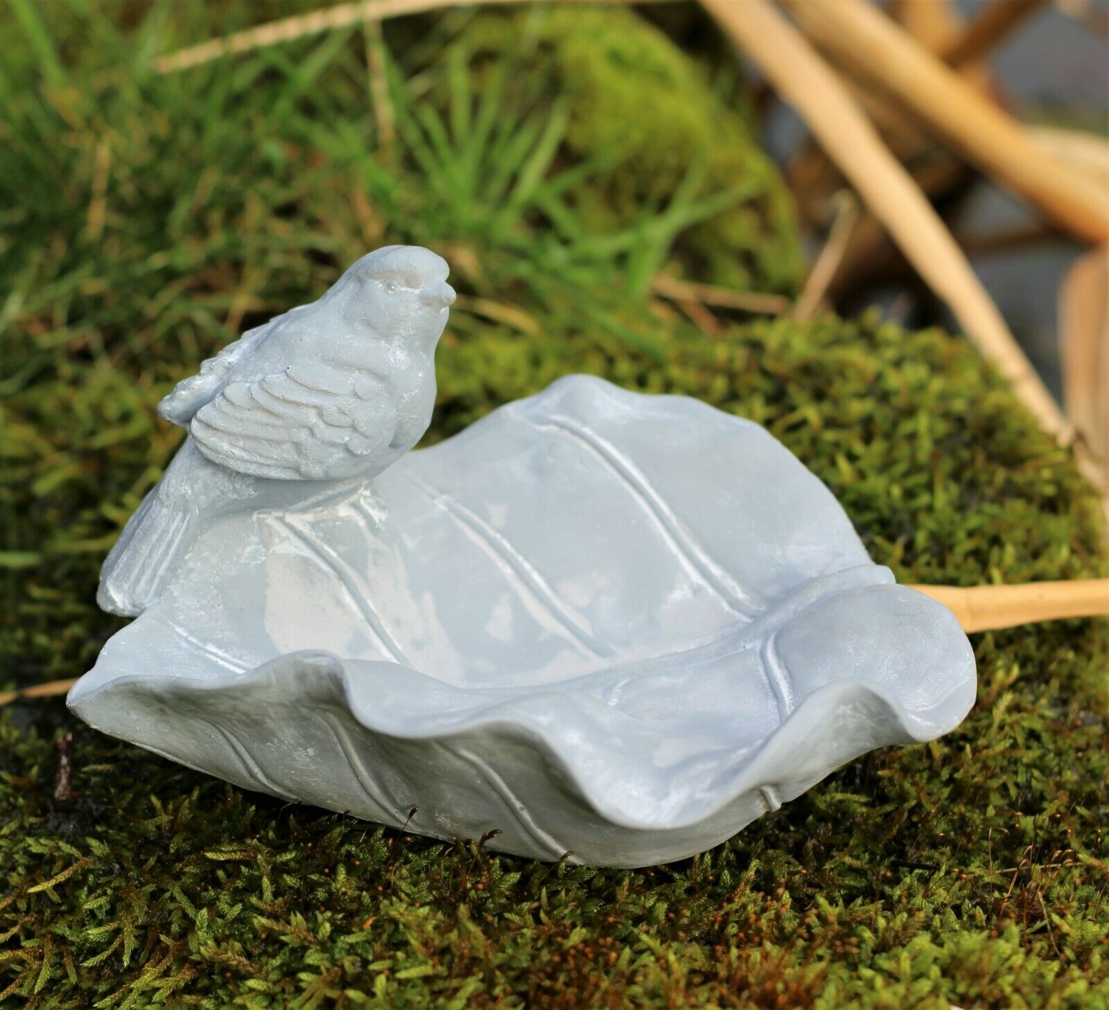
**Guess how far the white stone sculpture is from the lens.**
Roughly 344 mm

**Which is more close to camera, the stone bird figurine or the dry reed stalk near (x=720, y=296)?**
The stone bird figurine

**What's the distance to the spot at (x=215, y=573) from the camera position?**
Roughly 329 mm

